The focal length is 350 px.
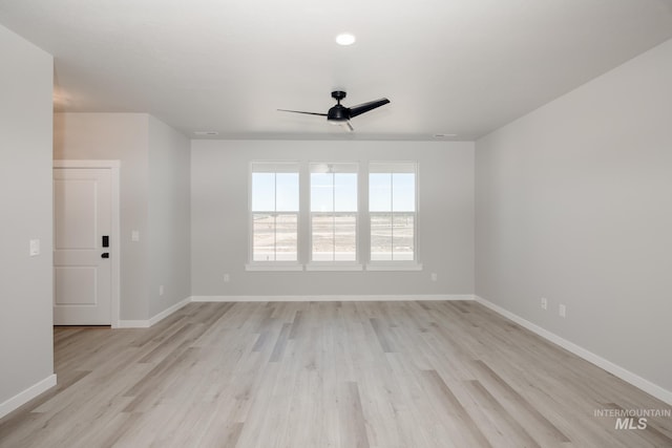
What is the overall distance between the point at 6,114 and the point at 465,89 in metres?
3.99

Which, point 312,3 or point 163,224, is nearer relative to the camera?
point 312,3

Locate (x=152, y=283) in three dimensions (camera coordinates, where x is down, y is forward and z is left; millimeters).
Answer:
(807, 4652, 2469)

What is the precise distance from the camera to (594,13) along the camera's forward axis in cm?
231

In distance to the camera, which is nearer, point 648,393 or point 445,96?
point 648,393

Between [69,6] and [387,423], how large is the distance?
3485mm

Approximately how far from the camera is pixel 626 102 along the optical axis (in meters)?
3.04

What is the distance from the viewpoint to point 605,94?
3260 millimetres

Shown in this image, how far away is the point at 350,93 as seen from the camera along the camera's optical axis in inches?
149

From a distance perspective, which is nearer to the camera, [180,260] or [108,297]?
[108,297]

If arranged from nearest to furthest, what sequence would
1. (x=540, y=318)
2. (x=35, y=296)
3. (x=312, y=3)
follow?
1. (x=312, y=3)
2. (x=35, y=296)
3. (x=540, y=318)

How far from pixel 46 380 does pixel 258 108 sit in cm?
339

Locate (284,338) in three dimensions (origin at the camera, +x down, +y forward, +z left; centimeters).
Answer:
(136, 410, 62)

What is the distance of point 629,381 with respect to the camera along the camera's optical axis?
2.96 m

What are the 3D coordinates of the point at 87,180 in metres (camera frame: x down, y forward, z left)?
(-0.56, 4.48, 3.23)

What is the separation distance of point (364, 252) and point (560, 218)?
3.04m

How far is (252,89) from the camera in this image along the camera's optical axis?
3.65 meters

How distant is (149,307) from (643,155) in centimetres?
557

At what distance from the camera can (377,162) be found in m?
6.10

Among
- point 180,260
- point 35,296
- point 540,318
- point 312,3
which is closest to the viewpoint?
point 312,3

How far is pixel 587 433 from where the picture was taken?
2.25 meters

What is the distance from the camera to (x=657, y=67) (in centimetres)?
273

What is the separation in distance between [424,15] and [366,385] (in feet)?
9.37
